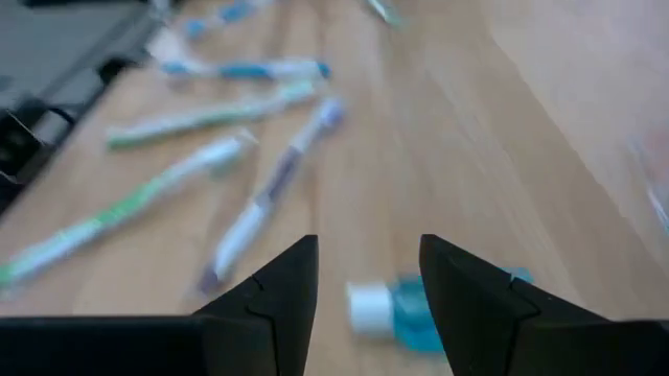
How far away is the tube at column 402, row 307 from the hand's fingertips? roughly 6.4 cm
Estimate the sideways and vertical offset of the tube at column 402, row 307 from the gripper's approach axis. right by 2.1 cm, down by 5.1 cm
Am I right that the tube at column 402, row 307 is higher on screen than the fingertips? no
